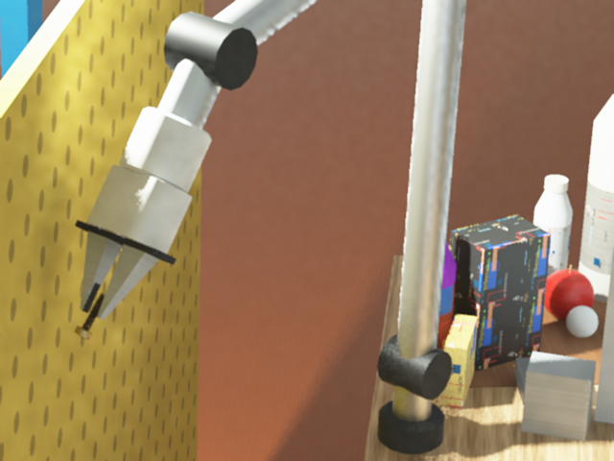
> depth from camera for the bolt at x=90, y=320
(in feet)
5.5 ft
> depth from camera for the box at x=460, y=359
(in feet)
7.3 ft
> depth from camera for the spot at x=583, y=433
(in feet)
7.2 ft
> depth from camera for the bottle at x=555, y=220
(in feet)
8.3 ft
> depth from camera for the spot at x=425, y=105
(in feet)
6.6 ft
> depth from camera for the spot at x=473, y=293
(in feet)
7.5 ft
> how far away is the spot at x=487, y=331 from the camera in this shot
(in feet)
7.6 ft
> How far back from the spot at x=156, y=151 is the spot at x=444, y=371 along the optical axis? (in feet)
1.5 ft
